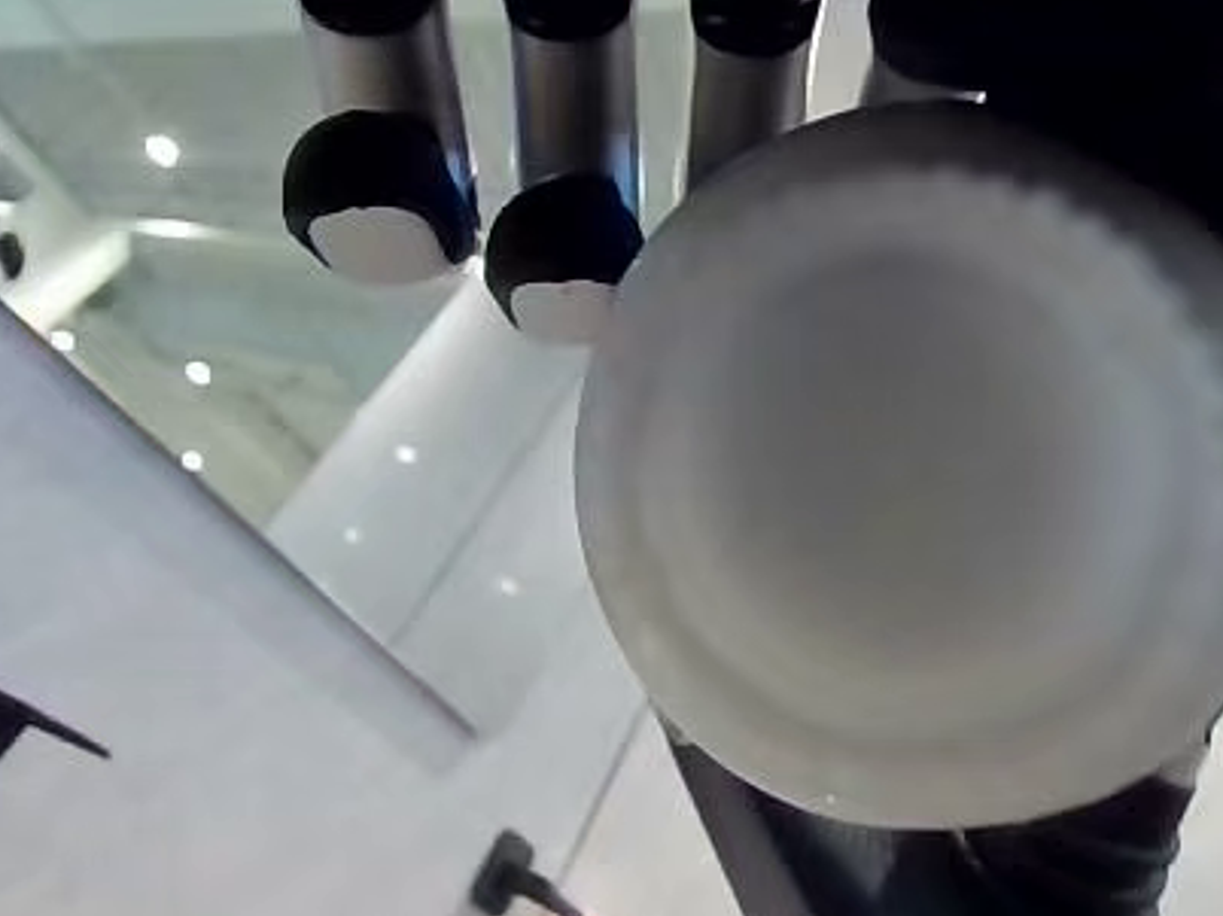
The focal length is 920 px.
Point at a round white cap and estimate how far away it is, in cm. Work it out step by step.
Position in the image: (929, 451)
Endpoints: (795, 802), (1071, 158)
Size in pixels = sqrt((1071 - 795)^2 + (802 - 158)^2) = 701 px
Real size: about 5.9 cm
Depth = focal length * real size / size in pixels = 920 * 5.9 / 701 = 7.7 cm
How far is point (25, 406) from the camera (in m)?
0.374
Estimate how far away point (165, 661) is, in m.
0.442
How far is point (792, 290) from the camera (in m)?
0.075
